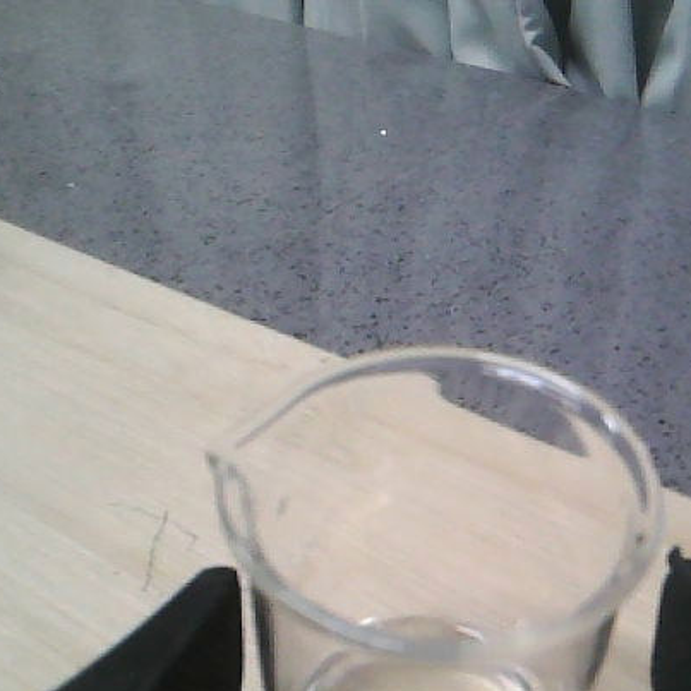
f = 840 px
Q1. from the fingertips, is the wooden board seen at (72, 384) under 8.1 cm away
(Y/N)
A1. N.

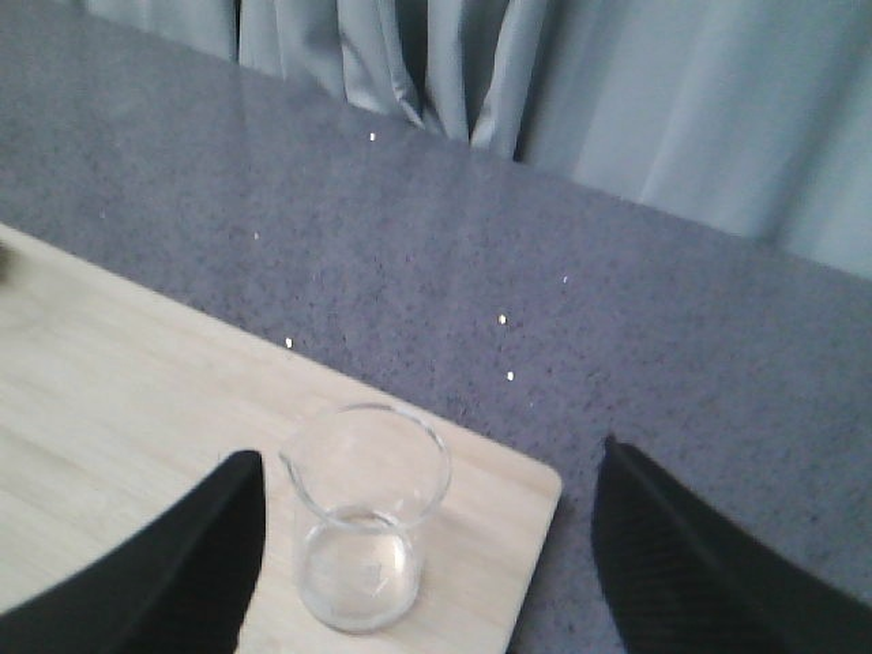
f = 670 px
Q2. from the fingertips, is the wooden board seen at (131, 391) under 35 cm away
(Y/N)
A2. Y.

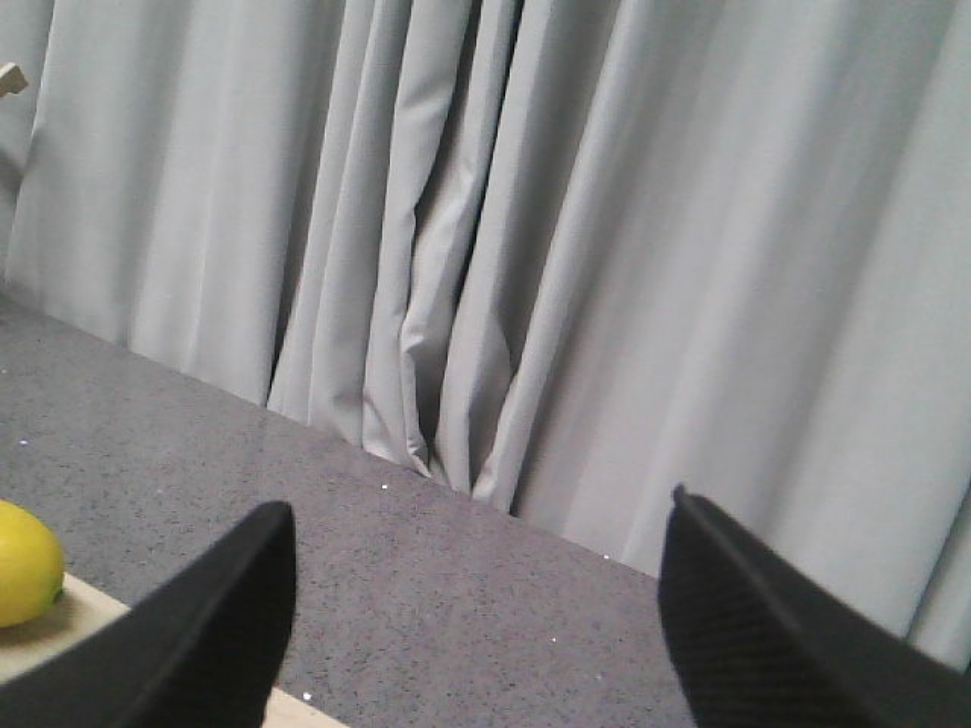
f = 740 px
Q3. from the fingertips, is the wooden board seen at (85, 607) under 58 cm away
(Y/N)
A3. Y.

